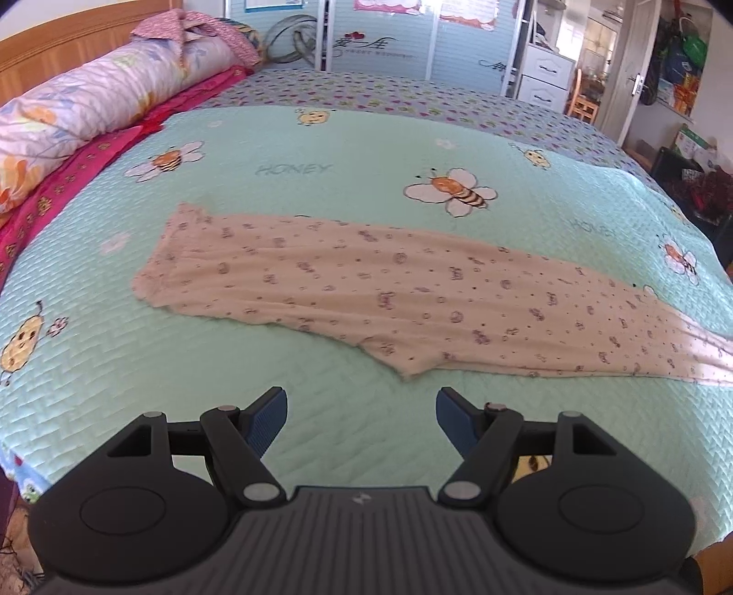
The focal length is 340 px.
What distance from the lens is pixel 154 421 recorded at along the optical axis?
8.1cm

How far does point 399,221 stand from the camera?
0.448 meters

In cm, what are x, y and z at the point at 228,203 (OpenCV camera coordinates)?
(-19.5, -15.7, 45.9)

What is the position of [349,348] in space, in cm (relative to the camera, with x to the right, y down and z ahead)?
(-1.0, 3.5, 30.8)

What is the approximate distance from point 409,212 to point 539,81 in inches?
85.92

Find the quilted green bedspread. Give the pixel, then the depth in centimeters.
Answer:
(320, 137), 64.6 centimeters

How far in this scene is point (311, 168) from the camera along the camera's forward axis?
1.775 ft

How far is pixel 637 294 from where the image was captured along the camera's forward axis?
1.248ft

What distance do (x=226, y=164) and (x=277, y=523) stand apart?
0.622m

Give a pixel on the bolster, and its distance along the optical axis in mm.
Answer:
(106, 95), 494 mm

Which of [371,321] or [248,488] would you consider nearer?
[248,488]

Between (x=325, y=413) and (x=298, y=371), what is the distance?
1.85 inches

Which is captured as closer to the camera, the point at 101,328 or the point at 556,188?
the point at 101,328

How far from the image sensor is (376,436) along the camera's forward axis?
0.254m

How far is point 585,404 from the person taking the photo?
0.906 ft

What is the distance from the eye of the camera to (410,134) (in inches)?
27.13

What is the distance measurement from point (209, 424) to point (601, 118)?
3505 mm

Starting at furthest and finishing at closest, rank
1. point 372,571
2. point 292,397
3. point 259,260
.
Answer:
point 259,260 → point 292,397 → point 372,571

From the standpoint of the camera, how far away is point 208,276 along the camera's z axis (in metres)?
0.353
